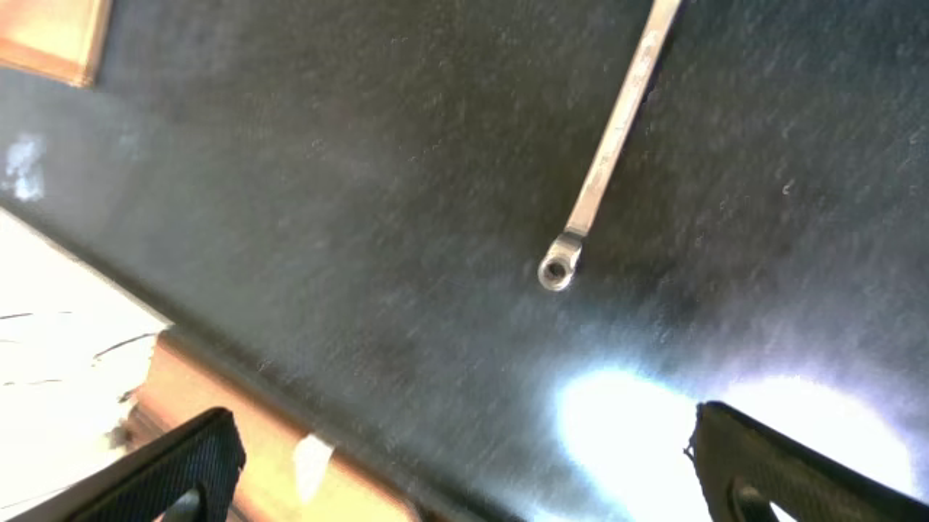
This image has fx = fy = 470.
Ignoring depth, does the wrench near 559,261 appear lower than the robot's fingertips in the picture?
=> No.
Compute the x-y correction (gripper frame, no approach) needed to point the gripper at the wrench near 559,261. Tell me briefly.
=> Move the gripper 4.7 centimetres right and 4.3 centimetres down.
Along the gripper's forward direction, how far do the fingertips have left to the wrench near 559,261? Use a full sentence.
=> Projected onto the approach axis, the distance from the fingertips to the wrench near 559,261 comes to 16.8 centimetres.
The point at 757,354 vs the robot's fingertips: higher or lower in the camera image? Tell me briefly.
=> The point at 757,354 is higher in the camera image.
